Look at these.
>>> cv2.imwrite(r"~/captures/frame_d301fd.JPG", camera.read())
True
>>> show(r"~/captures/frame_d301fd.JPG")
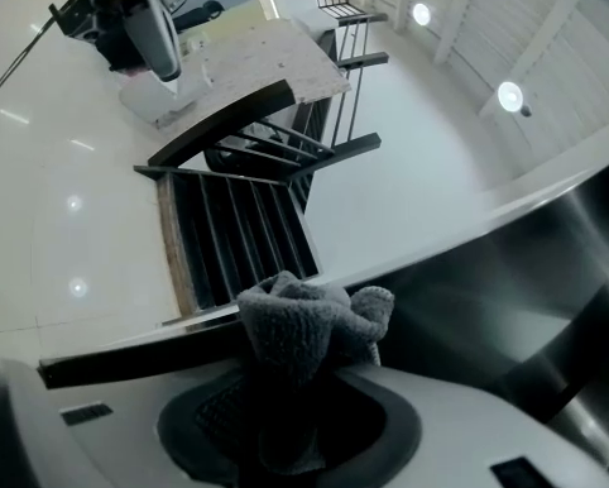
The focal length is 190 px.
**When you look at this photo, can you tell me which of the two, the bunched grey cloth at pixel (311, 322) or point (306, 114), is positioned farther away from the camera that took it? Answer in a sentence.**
I think point (306, 114).

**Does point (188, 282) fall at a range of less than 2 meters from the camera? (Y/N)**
Y

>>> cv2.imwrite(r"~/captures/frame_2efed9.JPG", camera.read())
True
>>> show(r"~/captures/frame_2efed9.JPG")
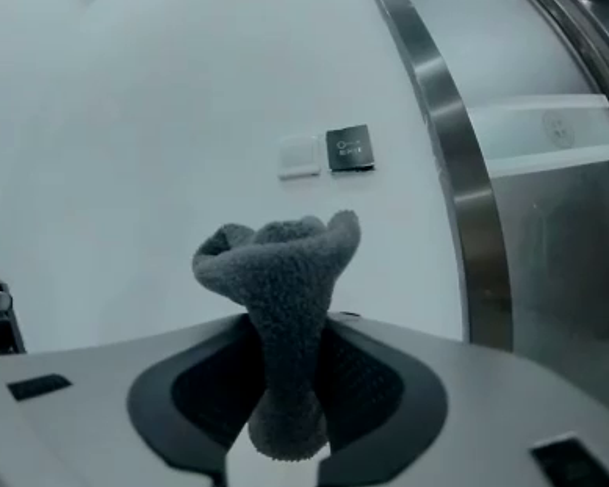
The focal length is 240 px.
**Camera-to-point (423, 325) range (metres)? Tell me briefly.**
Maybe 0.36 meters.

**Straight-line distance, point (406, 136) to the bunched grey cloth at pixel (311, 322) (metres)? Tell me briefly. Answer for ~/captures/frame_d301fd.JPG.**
Straight line: 4.07 meters.

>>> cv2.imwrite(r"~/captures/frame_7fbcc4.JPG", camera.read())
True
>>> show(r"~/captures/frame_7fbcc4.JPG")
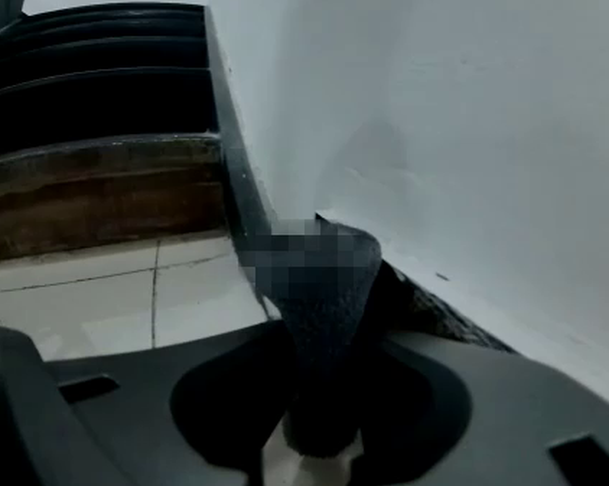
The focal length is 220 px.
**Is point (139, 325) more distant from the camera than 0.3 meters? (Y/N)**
N

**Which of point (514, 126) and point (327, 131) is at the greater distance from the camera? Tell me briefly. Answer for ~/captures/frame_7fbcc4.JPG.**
Point (327, 131).

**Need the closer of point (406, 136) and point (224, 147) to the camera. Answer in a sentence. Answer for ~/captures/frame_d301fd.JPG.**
Point (224, 147) is closer.

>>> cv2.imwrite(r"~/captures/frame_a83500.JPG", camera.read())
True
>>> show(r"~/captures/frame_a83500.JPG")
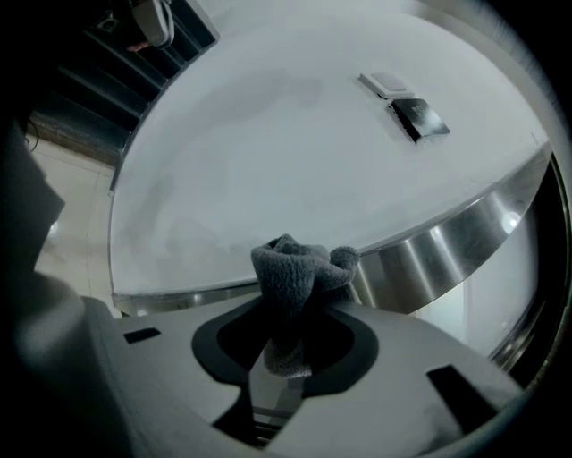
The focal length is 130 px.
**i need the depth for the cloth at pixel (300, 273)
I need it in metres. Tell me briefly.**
Maybe 0.07 meters.

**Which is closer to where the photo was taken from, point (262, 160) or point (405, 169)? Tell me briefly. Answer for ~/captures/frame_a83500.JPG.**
Looks like point (405, 169).

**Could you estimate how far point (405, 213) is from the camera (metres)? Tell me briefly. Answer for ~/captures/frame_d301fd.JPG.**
2.93 meters from the camera.

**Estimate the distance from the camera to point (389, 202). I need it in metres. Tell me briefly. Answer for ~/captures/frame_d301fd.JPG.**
About 3.01 meters.

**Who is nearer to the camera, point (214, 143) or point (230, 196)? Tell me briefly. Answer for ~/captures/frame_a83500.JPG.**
Point (230, 196), it seems.

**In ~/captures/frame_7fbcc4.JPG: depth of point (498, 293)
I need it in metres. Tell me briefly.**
0.07 meters or so.

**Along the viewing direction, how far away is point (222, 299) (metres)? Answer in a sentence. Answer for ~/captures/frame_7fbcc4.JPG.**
It's about 0.24 meters away.

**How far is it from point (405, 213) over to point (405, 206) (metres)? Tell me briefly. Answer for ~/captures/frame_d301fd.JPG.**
0.13 meters or so.

